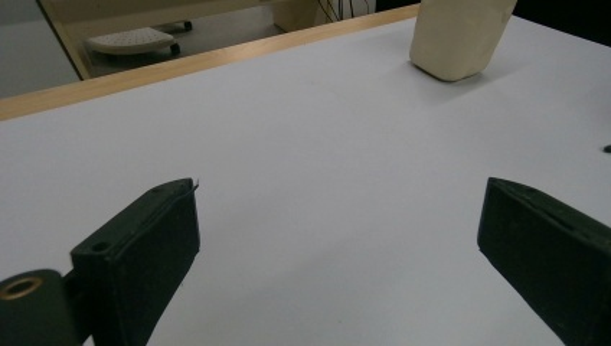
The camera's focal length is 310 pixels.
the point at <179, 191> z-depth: 8 cm.
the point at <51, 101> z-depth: 37 cm.
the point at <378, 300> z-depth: 19 cm.
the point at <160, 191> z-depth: 8 cm.
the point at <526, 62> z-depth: 43 cm.
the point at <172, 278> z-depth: 8 cm.
